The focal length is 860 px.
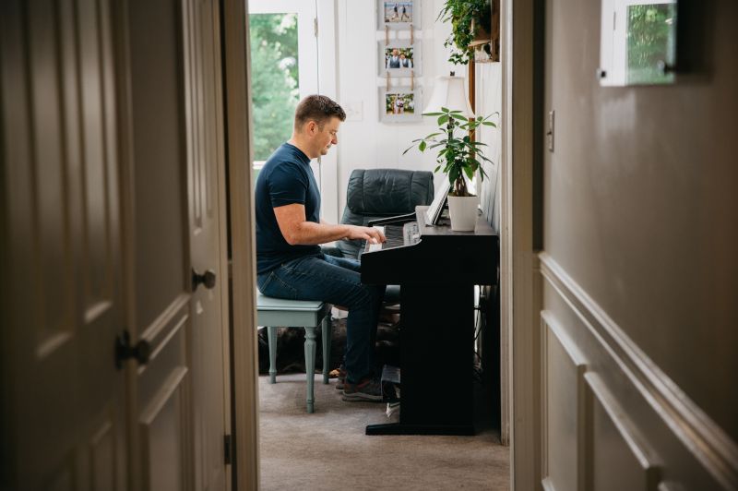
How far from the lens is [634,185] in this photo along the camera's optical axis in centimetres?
154

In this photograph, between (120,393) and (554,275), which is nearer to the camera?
(120,393)

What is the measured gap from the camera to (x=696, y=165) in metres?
1.21

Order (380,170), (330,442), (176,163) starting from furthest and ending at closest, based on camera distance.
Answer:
(380,170) → (330,442) → (176,163)

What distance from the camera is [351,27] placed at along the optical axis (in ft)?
18.1

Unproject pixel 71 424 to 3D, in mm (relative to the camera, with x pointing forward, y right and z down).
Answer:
(1272, -438, 263)

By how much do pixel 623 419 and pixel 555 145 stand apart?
0.95 metres

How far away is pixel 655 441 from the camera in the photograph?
143 centimetres

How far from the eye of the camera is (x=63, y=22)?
49.6 inches

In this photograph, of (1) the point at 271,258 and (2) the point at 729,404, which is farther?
(1) the point at 271,258

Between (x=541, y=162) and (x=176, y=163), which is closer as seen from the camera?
(x=176, y=163)

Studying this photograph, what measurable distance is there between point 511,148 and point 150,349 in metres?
1.37

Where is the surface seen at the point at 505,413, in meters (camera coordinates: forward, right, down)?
(3.52, 0.56, 0.69)

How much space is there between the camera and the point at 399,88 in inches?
220

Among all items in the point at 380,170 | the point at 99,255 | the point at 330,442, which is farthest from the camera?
the point at 380,170

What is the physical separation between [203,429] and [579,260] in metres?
1.13

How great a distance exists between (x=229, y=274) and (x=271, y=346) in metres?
1.60

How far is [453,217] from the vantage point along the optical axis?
141 inches

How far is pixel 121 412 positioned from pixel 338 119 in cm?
284

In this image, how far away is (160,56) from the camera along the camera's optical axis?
1.92 meters

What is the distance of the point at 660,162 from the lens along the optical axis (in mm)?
1379

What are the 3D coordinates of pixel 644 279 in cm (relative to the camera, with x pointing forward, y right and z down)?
(149, 47, 6)

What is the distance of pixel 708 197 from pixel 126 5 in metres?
1.07
